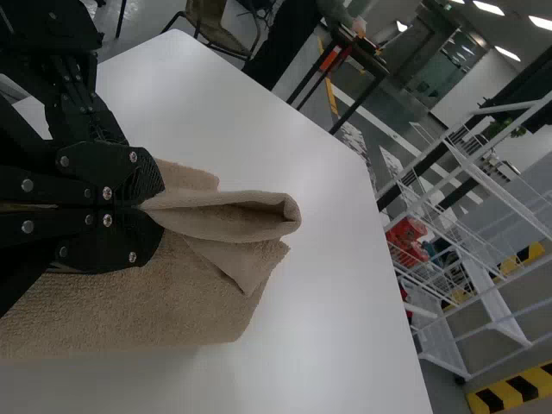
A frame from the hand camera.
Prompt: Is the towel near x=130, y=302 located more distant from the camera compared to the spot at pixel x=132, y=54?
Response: no

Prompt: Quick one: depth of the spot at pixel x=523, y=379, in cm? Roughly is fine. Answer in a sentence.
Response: In this image, the depth of the spot at pixel x=523, y=379 is roughly 173 centimetres.

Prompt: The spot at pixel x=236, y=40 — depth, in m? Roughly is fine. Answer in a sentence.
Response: Relative to the camera, the spot at pixel x=236, y=40 sits at a depth of 2.35 metres.

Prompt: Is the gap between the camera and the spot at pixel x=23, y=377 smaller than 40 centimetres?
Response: yes

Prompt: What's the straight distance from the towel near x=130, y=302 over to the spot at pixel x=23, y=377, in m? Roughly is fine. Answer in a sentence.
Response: From the towel near x=130, y=302 to the spot at pixel x=23, y=377 it is 0.08 metres.

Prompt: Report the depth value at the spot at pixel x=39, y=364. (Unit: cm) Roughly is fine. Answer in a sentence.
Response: Along the camera's viewing axis, the spot at pixel x=39, y=364 is 23 centimetres out.

